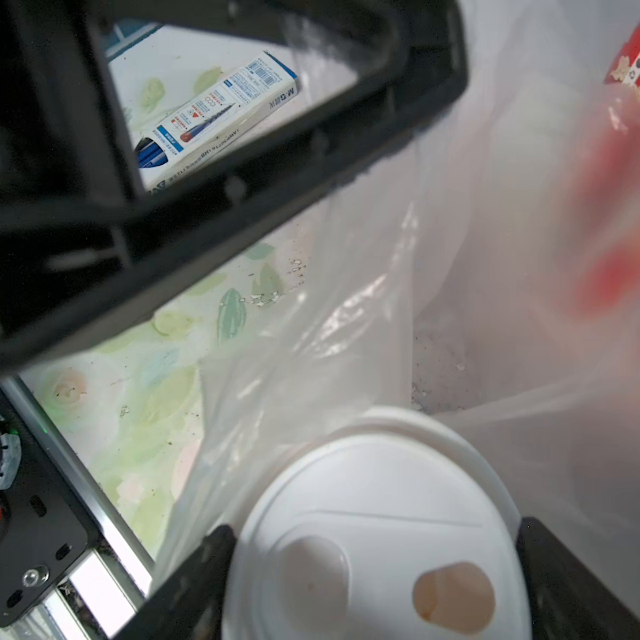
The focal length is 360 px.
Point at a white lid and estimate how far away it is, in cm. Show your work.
Location: (375, 514)
Edges: (239, 536), (513, 536)
Size in pixels = 513 - 239 = 274 px
Real size ≈ 6.0 cm
Distance from the camera = focal length × real size / size in pixels = 360 × 6.0 / 274 = 7.9 cm
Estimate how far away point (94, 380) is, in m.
0.282
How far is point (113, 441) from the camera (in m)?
0.270
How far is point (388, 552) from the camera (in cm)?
7.7
